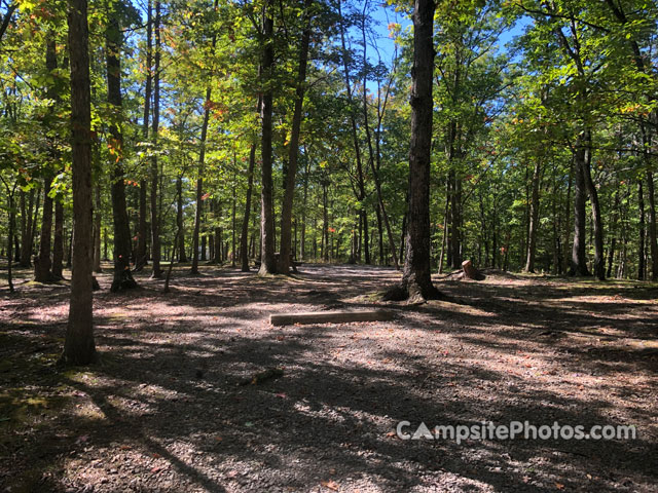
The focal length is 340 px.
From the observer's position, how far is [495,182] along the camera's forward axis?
73.5ft

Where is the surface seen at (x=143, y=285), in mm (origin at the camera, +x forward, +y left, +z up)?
(11836, 6521, -1355)

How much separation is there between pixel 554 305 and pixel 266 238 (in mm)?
9486

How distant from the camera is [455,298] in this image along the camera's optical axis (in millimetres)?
7938

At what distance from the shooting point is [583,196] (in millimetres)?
14359

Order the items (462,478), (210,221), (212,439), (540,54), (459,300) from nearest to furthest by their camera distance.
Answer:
(462,478)
(212,439)
(459,300)
(540,54)
(210,221)

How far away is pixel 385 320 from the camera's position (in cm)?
661

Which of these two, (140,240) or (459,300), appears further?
(140,240)

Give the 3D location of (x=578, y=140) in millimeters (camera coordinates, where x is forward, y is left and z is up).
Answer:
(8977, -6645, 2836)

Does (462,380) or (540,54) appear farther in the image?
(540,54)

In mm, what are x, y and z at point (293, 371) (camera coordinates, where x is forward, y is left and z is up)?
(4297, 452, -1594)

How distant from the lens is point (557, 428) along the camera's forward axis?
2957mm

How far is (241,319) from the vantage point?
23.0 feet

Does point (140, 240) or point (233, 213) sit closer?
point (140, 240)

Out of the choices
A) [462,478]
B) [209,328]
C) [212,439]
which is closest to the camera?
[462,478]

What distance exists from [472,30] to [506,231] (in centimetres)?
1912

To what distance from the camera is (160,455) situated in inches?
103

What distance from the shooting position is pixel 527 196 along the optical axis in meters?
22.4

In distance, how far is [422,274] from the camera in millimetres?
7711

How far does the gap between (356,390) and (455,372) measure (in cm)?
134

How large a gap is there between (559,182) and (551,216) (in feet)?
20.6

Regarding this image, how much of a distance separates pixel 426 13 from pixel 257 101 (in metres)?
9.97

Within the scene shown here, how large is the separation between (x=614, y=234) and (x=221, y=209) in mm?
28384
